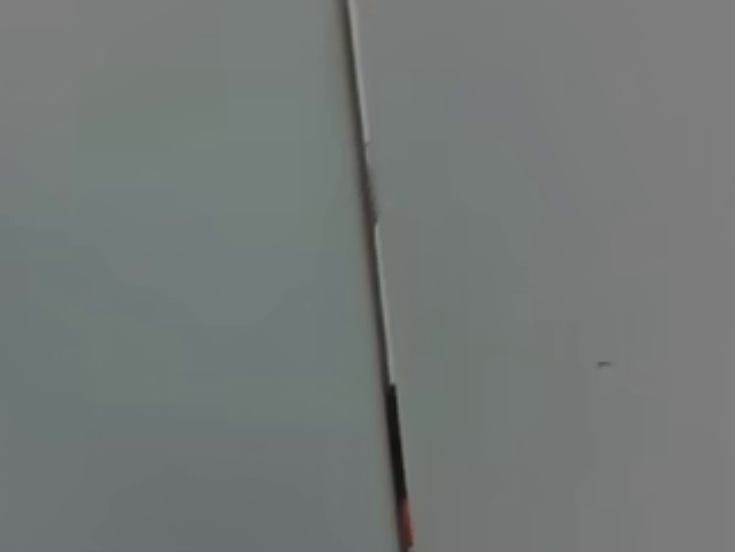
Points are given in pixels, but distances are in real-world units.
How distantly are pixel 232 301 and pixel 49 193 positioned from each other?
0.086 metres

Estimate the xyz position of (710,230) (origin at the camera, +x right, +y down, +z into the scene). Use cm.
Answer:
(11.9, -1.6, 50.1)

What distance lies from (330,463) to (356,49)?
0.156 m

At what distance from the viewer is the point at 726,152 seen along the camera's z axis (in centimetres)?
50.3

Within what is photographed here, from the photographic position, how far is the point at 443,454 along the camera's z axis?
1.658ft

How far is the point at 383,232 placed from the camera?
20.35 inches

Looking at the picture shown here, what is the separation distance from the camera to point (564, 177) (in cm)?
50.9

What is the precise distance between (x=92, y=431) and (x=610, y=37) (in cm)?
24.1

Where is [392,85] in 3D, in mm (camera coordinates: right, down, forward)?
(9, -71, 522)

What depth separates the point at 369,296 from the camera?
51.6cm

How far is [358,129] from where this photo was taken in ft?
1.716

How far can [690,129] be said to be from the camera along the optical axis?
1.660 ft

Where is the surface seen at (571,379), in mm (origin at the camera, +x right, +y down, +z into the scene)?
(72, 37, 501)

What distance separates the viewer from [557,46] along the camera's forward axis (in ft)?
1.690

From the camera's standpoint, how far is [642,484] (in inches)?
19.44

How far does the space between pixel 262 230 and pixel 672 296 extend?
150 mm

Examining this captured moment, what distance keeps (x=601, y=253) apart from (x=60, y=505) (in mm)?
223

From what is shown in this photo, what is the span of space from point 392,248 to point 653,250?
92 millimetres
